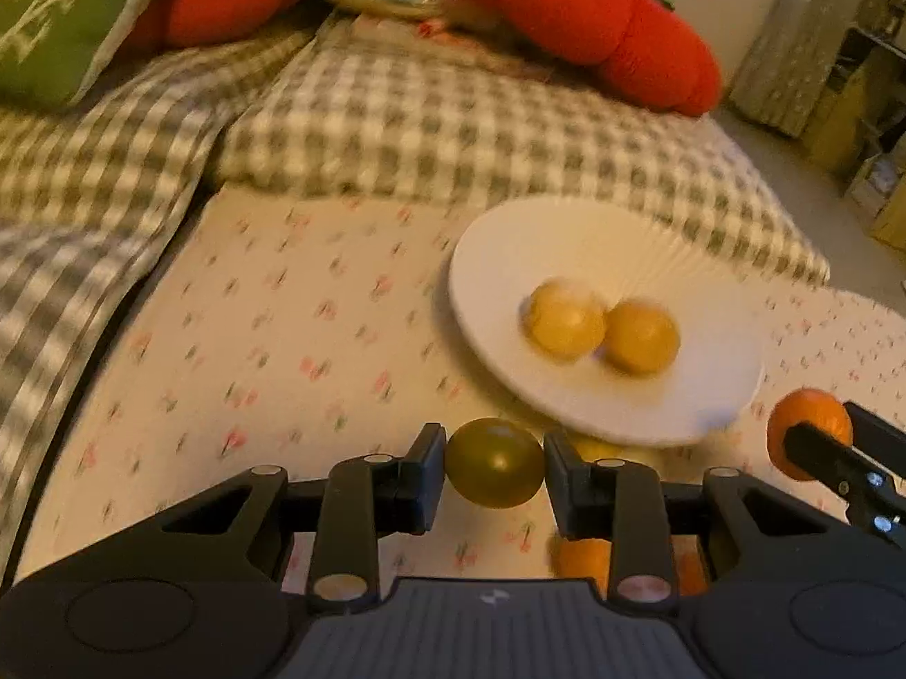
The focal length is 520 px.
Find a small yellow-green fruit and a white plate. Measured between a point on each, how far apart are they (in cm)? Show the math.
Small yellow-green fruit: at (496, 462), depth ≈ 14.3 cm
White plate: at (510, 234), depth ≈ 35.1 cm
Difference in the image plane ≈ 10.0 cm
Depth difference = 35.1 − 14.3 = 20.8 cm
Straight-line distance = √(difference in the image plane² + depth difference²) = √(10.0² + 20.8²) = 23.1 cm
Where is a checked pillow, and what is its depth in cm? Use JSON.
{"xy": [440, 137], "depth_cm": 38.7}
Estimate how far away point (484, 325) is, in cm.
28.6
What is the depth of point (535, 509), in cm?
25.5
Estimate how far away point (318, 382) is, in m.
0.278
